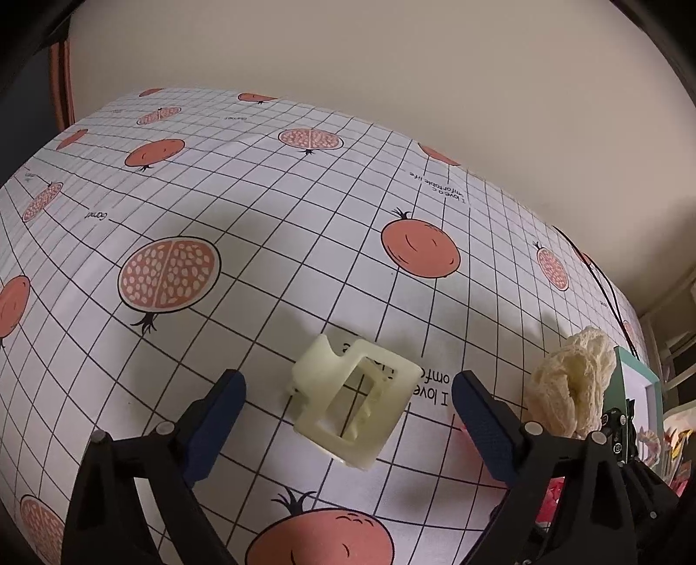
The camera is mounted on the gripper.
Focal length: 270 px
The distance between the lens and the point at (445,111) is 11.7 inches.
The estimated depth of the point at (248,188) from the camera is 7.6 inches.
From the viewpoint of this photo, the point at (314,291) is 6.2 inches away.
